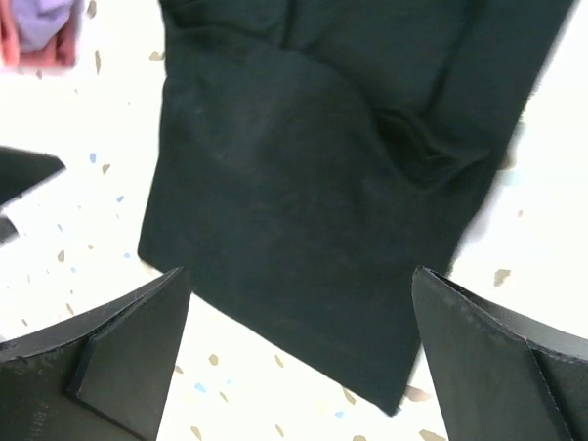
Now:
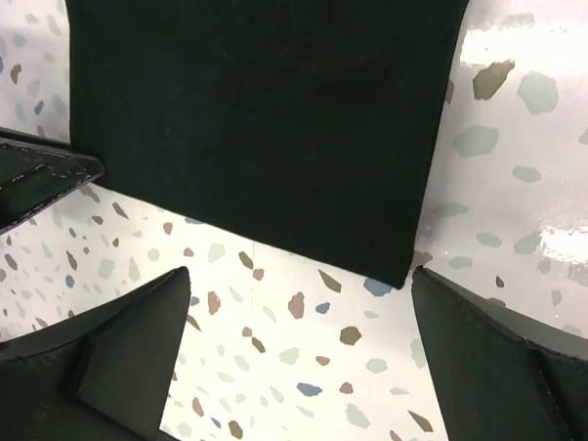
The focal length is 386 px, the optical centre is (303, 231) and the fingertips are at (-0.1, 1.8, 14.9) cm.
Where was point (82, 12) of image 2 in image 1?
[170, 149]
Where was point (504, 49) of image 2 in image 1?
[500, 258]
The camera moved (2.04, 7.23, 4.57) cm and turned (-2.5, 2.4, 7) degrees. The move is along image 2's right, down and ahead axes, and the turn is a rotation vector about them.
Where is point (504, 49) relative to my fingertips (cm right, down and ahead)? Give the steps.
Same point in image 1: (500, 258)
Lens distortion: small
With the camera's turn undone = (500, 258) rotated by (2.5, -2.4, -7) degrees = (481, 218)
Shift in y = 218 - 49 = 169 px
Pixels from centre = 218 - 231 = -13 px
Depth = (focal length · move down - pixels from centre · move ahead) / shift = (386 · 7.23 - (-13) · 4.57) / 169 = (2790.78 - (-59.41)) / 169 = 2850.19 / 169 = 16.9 cm
Right of the camera ≈ 8.9 cm
Down from the camera ≈ -8.1 cm
Offset = (right, down, depth) - fingertips = (8.9, -8.1, 16.9) - (-0.1, 1.8, 14.9) = (9.0, -9.9, 2.0) cm
Between the fingers? no
